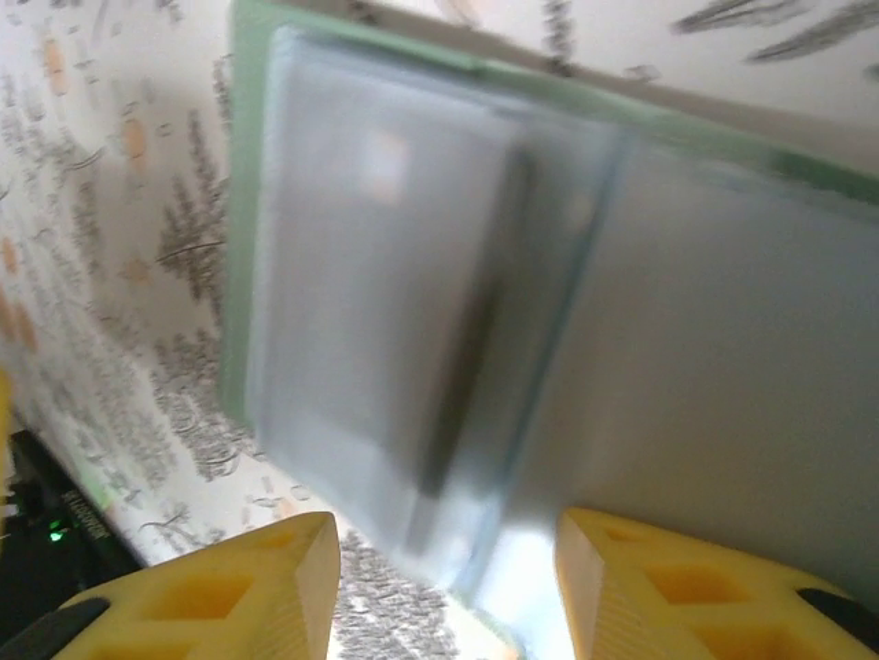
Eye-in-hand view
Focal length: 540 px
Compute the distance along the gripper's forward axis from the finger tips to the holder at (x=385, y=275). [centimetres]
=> 3.0cm
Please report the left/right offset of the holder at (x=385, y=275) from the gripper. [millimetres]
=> 12mm left
